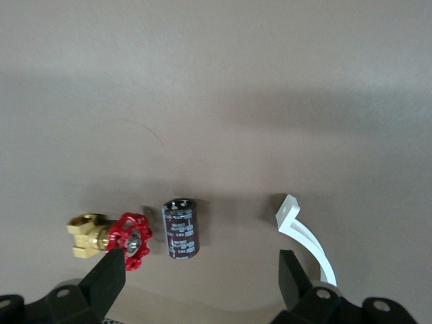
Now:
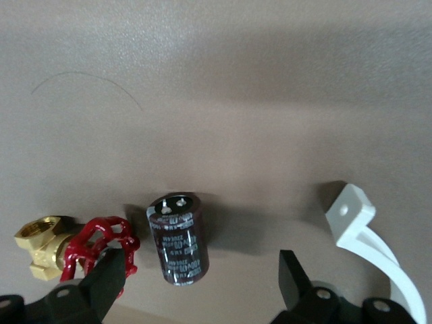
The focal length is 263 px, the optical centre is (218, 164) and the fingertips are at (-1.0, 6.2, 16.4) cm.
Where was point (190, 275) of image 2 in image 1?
[187, 251]
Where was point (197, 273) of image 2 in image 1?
[192, 251]
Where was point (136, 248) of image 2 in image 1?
[149, 236]
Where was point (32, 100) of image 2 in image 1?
[92, 135]
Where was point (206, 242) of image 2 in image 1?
[198, 231]
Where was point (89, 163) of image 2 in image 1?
[123, 177]
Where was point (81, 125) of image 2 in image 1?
[121, 152]
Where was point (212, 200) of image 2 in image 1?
[203, 204]
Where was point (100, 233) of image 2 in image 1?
[130, 222]
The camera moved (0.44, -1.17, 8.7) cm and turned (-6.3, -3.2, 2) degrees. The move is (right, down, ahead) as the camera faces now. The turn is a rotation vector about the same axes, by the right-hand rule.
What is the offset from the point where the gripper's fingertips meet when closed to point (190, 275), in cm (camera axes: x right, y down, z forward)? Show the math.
Same point in image 1: (187, 251)
Lens distortion: small
With the camera's turn undone = (187, 251) rotated by (6.3, 3.2, -2) degrees = (205, 220)
Parallax in y = 220 - 275 = -55 px
Pixels from centre = 220 - 164 = 56 px
Depth = (focal length * move down - pixels from centre * move ahead) / parallax = (263 * (-1.17) - 56 * 8.7) / (-55) = (-307.71 - 487.2) / (-55) = -794.91 / (-55) = 14.5 cm
Right of the camera = (x - centre x) * depth / focal length = (190 - 218) * 14.5 / 263 = -1.5 cm
Down from the camera = (y - centre y) * depth / focal length = (275 - 164) * 14.5 / 263 = 6.1 cm
From the fingertips = (right, down, depth) - fingertips = (-1.5, 6.1, 14.5) - (-1.0, 6.2, 16.4) = (-0.5, -0.1, -1.9) cm
Would closing now pinch that exact spot? yes
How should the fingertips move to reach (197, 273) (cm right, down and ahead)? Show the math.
Same point in image 1: (192, 251)
Lens distortion: small
With the camera's turn undone = (192, 251) rotated by (6.3, 3.2, -2) degrees = (210, 220)
Parallax in y = 220 - 273 = -53 px
Pixels from centre = 220 - 164 = 56 px
Depth = (focal length * move down - pixels from centre * move ahead) / parallax = (263 * (-1.17) - 56 * 8.7) / (-53) = (-307.71 - 487.2) / (-53) = -794.91 / (-53) = 15.0 cm
Right of the camera = (x - centre x) * depth / focal length = (197 - 218) * 15.0 / 263 = -1.2 cm
Down from the camera = (y - centre y) * depth / focal length = (273 - 164) * 15.0 / 263 = 6.2 cm
From the fingertips = (right, down, depth) - fingertips = (-1.2, 6.2, 15.0) - (-1.0, 6.2, 16.4) = (-0.2, 0.0, -1.4) cm
Would closing now pinch that exact spot? yes
